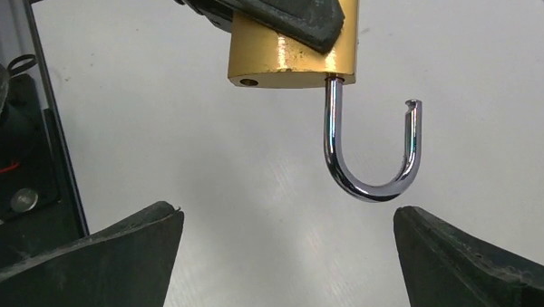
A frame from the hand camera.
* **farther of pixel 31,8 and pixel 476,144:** pixel 31,8
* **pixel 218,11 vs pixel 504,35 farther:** pixel 504,35
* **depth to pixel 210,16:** 18.5 centimeters
